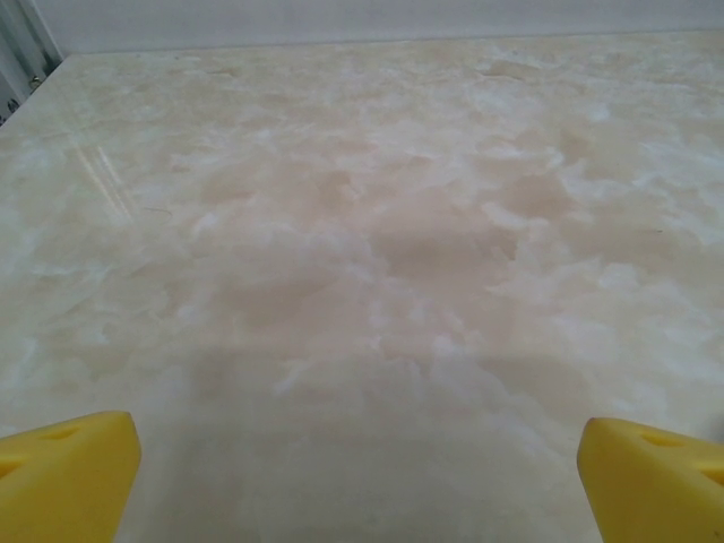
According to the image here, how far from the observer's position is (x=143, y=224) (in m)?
0.240

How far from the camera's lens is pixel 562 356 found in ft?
0.582

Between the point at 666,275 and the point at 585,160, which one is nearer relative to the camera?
the point at 666,275

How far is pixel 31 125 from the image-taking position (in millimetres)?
313

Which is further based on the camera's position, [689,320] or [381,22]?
[381,22]

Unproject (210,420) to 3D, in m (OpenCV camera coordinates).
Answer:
(-0.054, 0.055, 0.167)

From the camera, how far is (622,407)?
163 millimetres

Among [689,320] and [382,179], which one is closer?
[689,320]

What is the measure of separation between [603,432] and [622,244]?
158mm

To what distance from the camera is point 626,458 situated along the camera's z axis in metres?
0.079

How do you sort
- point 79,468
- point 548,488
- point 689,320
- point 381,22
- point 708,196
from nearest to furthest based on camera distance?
1. point 79,468
2. point 548,488
3. point 689,320
4. point 708,196
5. point 381,22

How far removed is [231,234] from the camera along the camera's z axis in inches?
9.11

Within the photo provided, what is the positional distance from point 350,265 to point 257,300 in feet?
0.152

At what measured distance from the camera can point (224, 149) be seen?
11.06 inches

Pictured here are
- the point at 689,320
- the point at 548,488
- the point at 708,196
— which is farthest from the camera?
the point at 708,196

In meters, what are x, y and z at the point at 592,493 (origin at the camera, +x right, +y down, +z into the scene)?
(0.049, 0.045, 0.091)

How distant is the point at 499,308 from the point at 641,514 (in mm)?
123

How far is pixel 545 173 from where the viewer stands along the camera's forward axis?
25.1cm

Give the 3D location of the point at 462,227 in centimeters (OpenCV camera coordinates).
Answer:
(5.5, -2.4, 22.7)

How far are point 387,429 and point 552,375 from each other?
0.068 metres

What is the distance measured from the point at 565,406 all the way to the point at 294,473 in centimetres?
10.2

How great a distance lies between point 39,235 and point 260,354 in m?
0.152

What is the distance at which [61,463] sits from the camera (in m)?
0.073
